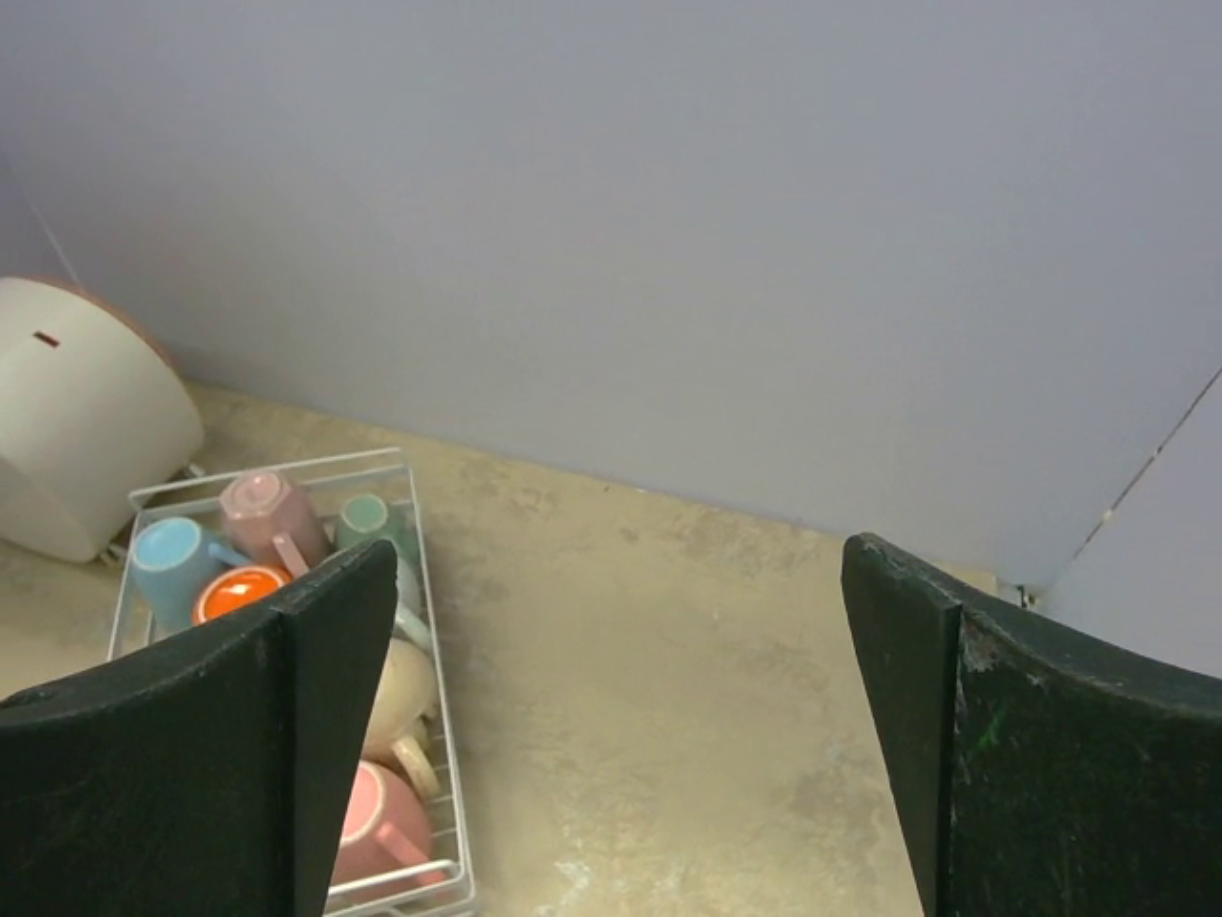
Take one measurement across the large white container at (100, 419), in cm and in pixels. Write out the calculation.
True span ≈ 24.1 cm
Opposite edges: (102, 304), (102, 549)
Apparent span = 549 − 304 = 245 px
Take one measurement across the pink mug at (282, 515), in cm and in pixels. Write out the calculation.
True span ≈ 7.3 cm
Opposite edges: (245, 553), (304, 493)
Apparent span = √((304 − 245)² + (553 − 493)²) = 84 px
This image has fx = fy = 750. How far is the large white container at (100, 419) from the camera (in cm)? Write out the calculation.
Depth = focal length × true span ÷ apparent span = 750 × 24.1 ÷ 245 = 73.8 cm
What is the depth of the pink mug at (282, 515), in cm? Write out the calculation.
Depth = focal length × true span ÷ apparent span = 750 × 7.3 ÷ 84 = 65.2 cm
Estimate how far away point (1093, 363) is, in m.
0.632
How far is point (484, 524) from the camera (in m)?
0.857
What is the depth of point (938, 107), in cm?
53.3
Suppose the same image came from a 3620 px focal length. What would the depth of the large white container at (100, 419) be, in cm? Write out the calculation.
Depth = focal length × true span ÷ apparent span = 3620 × 24.1 ÷ 245 = 356.1 cm
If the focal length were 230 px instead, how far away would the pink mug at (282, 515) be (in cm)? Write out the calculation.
Depth = focal length × true span ÷ apparent span = 230 × 7.3 ÷ 84 = 20.0 cm
